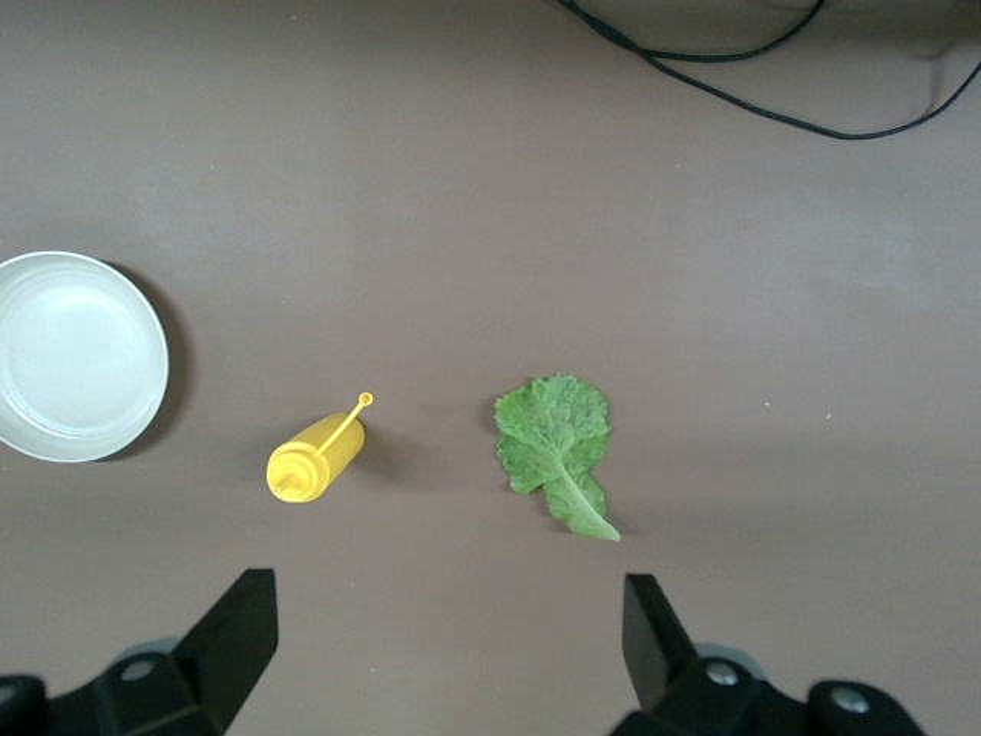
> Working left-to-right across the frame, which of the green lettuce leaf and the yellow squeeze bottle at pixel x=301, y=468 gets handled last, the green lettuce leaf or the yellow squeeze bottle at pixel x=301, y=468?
the green lettuce leaf
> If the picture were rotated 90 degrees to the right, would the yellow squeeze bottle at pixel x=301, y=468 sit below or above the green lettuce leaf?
above
